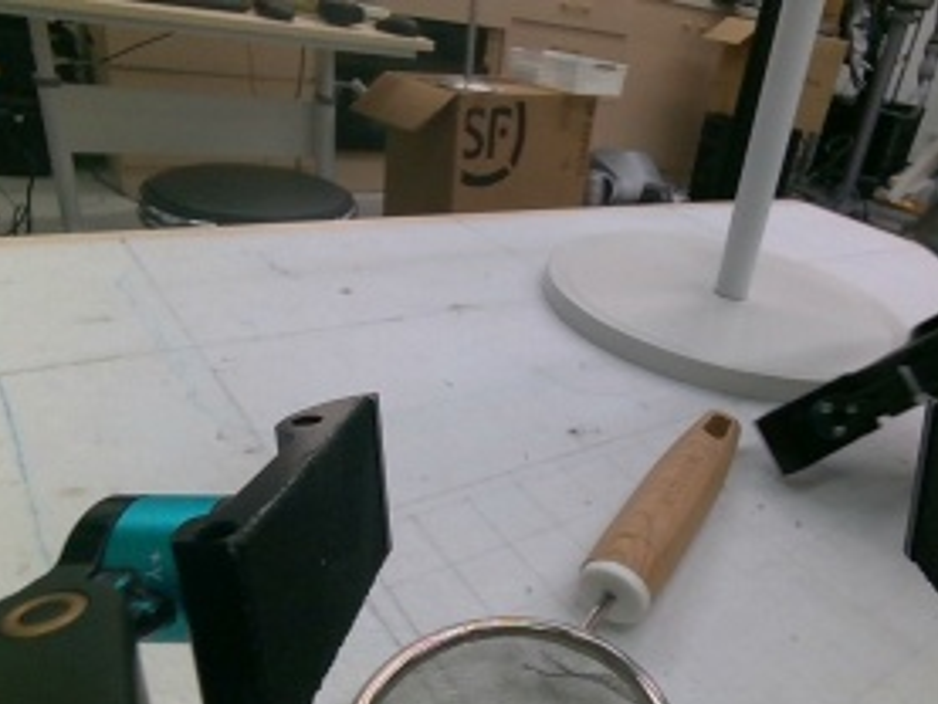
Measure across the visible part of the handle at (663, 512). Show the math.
Physical span: about 2.2 cm
Edges: (634, 493), (693, 533)
Apparent span = sqrt((693 - 634)^2 + (533 - 493)^2) = 71 px
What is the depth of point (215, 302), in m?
0.335
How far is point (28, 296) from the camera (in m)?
0.311
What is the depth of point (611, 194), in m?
2.528
